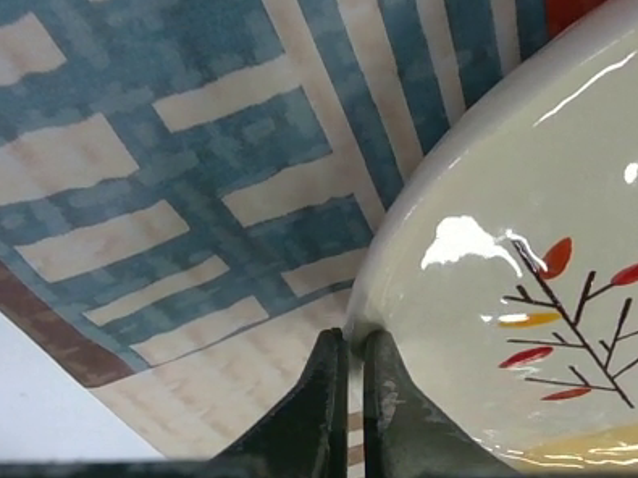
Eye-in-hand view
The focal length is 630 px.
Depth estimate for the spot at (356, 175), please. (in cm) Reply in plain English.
From the lens, the spot at (356, 175) is about 12.7cm away.
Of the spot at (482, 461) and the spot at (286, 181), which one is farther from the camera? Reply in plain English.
Measured from the camera, the farther of the spot at (286, 181) and the spot at (482, 461) is the spot at (286, 181).
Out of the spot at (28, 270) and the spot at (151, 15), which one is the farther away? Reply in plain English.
Of the spot at (28, 270) and the spot at (151, 15), the one sitting further away is the spot at (28, 270).
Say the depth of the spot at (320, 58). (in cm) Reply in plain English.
The picture puts the spot at (320, 58) at a depth of 10.7cm.
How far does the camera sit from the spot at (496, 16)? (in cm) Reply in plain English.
The depth of the spot at (496, 16) is 10.1cm.
